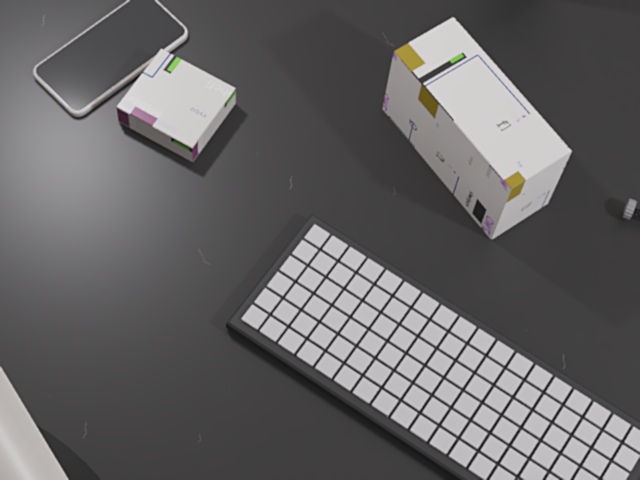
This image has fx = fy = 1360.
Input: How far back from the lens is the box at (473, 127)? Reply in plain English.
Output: The box at (473, 127) sits 116.3 centimetres from the camera.
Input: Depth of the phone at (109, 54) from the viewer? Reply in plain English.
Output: The range from the camera to the phone at (109, 54) is 127.8 centimetres.
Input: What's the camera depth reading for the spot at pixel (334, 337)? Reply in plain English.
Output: The spot at pixel (334, 337) sits 116.0 centimetres from the camera.
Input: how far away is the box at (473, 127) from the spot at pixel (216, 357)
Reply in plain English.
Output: Straight-line distance, the spot at pixel (216, 357) to the box at (473, 127): 29.4 centimetres.
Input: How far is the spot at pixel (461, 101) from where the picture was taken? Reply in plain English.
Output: The image puts the spot at pixel (461, 101) at a depth of 117.4 centimetres.
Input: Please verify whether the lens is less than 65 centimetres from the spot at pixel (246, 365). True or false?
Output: False.
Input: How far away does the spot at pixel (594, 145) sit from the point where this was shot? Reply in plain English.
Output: Measured from the camera, the spot at pixel (594, 145) is 127.8 centimetres away.
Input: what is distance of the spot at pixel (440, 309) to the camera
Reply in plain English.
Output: The estimated depth of the spot at pixel (440, 309) from the camera is 117.5 centimetres.
